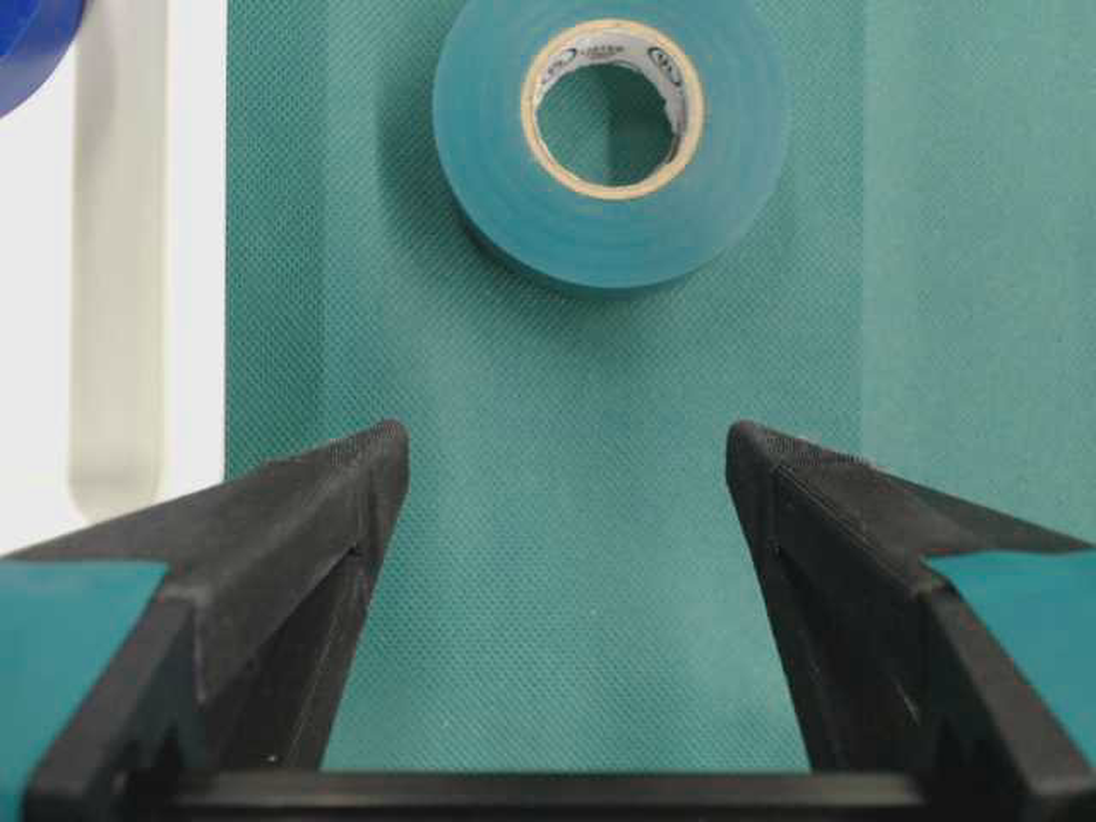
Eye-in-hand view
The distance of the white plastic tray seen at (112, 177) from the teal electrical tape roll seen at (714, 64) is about 128 mm.
